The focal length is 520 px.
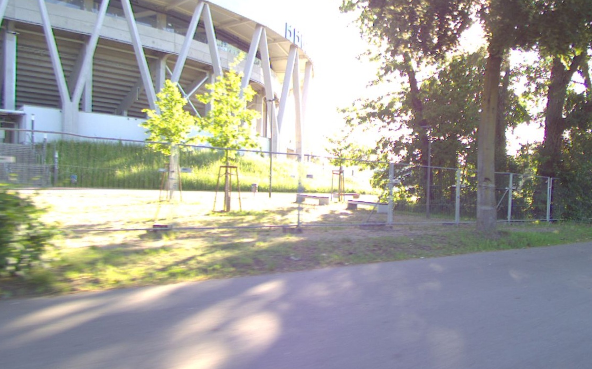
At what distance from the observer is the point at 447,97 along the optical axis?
97.9 feet

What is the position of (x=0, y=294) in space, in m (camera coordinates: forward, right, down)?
(5.59, -3.12, 1.12)

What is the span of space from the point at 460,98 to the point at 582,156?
8360mm

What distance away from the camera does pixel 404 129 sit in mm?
29600

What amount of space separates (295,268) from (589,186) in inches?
840

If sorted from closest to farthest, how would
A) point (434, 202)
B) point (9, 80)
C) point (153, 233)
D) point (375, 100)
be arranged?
point (153, 233), point (434, 202), point (375, 100), point (9, 80)

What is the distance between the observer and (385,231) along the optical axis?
13618 mm

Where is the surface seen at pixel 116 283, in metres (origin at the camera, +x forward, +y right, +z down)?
(6.42, -2.18, 1.17)

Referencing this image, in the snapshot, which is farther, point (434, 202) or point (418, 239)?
point (434, 202)

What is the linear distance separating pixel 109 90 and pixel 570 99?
188 ft

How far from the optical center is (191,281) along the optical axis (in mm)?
6791

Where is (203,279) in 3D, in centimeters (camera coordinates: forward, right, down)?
(690, -122, 121)

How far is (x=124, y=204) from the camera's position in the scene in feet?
70.7

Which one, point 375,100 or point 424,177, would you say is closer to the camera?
point 424,177

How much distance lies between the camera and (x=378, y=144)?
98.2ft

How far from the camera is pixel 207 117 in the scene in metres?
19.6

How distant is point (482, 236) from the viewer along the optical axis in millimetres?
12892

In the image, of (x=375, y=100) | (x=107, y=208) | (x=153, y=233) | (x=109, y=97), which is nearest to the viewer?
(x=153, y=233)

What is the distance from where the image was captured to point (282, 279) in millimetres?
7205

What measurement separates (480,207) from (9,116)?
171 feet

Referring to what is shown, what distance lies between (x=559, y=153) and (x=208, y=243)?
20.2m

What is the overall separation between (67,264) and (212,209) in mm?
13461

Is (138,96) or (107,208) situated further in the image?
(138,96)
